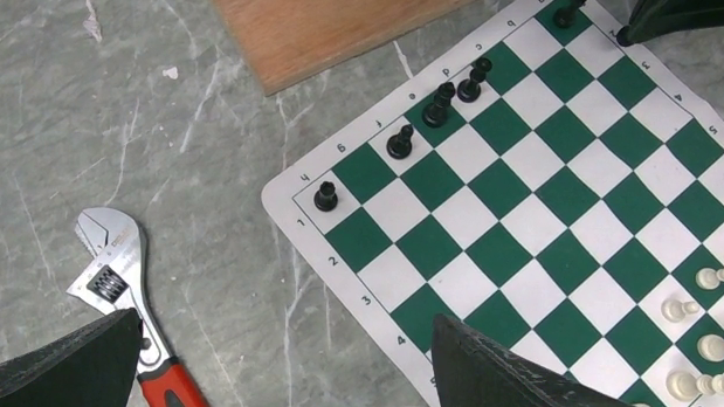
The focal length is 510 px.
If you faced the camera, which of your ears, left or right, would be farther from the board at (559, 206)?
Right.

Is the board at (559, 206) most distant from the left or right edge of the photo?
Left.

